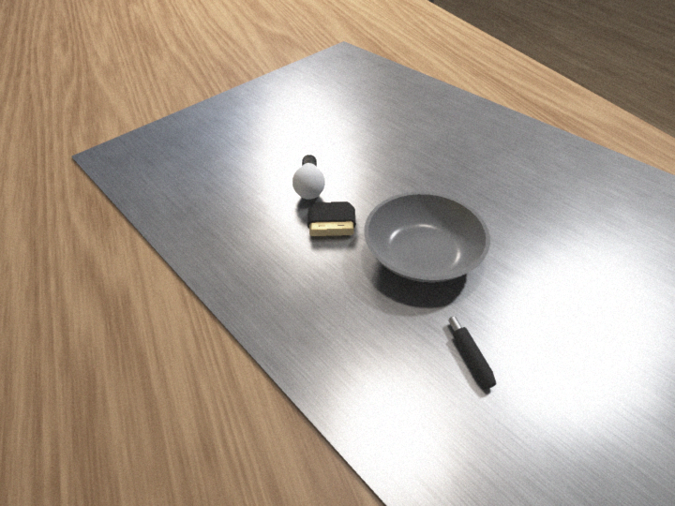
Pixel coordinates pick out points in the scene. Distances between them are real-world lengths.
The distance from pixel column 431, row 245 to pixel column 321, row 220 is 3.4 inches.
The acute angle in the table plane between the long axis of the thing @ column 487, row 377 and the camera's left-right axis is 72°.
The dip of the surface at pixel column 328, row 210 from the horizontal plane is 0°.
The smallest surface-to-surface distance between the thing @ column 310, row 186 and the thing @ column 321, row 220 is 0.3 inches.
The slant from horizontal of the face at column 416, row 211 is 47°.
